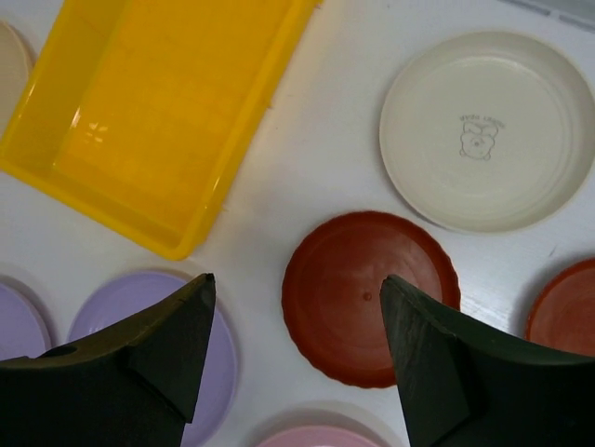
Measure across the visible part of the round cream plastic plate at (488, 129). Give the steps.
Actual size ≈ 19.7 cm
Edges: (487, 32), (487, 231)
Size in the image = 231 − 32 = 199 px
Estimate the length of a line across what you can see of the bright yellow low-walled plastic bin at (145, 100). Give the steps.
Actual size ≈ 24.2 cm
Edges: (50, 36), (253, 134)
Size in the image = √((253 − 50)² + (134 − 36)²) = 225 px
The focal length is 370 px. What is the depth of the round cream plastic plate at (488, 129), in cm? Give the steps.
Depth = focal length × actual size / size in the image = 370 × 19.7 / 199 = 36.6 cm
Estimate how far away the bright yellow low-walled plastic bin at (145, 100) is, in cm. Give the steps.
Depth = focal length × actual size / size in the image = 370 × 24.2 / 225 = 39.8 cm
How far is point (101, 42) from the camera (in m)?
0.431
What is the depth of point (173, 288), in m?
0.397
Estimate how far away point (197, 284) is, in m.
0.128
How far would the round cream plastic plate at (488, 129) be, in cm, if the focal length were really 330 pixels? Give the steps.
Depth = focal length × actual size / size in the image = 330 × 19.7 / 199 = 32.7 cm
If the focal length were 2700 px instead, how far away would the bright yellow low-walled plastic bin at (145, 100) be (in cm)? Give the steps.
Depth = focal length × actual size / size in the image = 2700 × 24.2 / 225 = 290.4 cm
